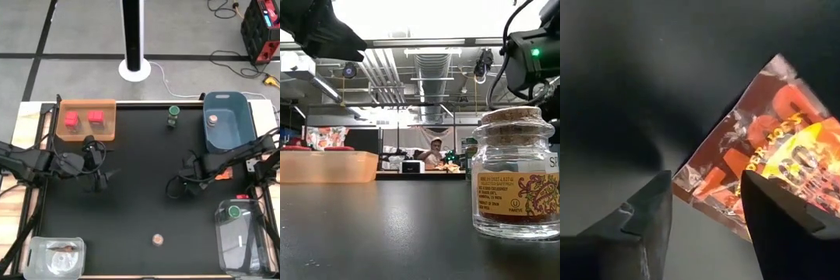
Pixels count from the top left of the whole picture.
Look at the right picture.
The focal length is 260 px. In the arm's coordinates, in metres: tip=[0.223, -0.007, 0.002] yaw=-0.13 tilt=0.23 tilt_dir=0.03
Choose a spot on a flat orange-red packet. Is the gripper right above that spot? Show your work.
Flat orange-red packet: at (793, 177)
Spot straight below the gripper: (698, 163)
Gap right in the picture ≈ 0.052 m
Gap up in the picture ≈ -0.011 m
Picture right, in the arm's axes = (cos(yaw), sin(yaw)) = (cos(-0.13), sin(-0.13)) = (0.992, -0.130)
Picture up, in the arm's axes = (-sin(yaw), cos(yaw)) = (0.130, 0.992)
Move = gap right × picture right + gap up × picture up = 0.052 × (0.992, -0.130) + (-0.011) × (0.130, 0.992) = (0.050, -0.018) m
Goal = tip + move = (0.223, -0.007) + (0.050, -0.018) = (0.273, -0.025) m
Distance to move = √(0.050² + (-0.018)²) = 0.053 m
Lined up (within 0.02 m)? 0.053 ≥ 0.02, so no
